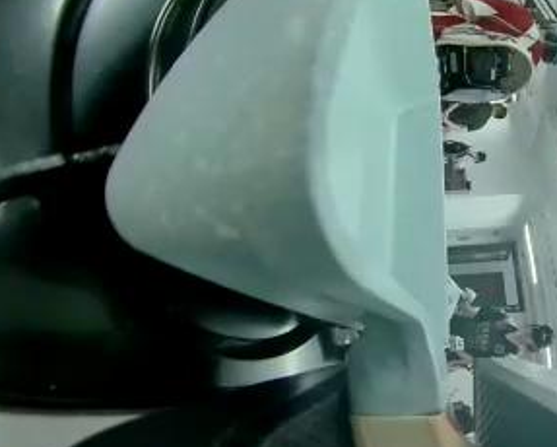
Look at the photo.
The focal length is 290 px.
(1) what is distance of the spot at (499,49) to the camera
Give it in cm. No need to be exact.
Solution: approximately 89 cm
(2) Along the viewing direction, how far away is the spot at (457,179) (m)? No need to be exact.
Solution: approximately 3.96 m
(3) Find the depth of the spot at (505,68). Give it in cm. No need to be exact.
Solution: approximately 95 cm
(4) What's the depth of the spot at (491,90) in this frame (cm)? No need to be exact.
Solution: approximately 106 cm
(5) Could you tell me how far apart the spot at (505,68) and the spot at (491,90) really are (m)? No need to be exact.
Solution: approximately 0.13 m
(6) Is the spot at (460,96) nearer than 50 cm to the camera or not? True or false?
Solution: false
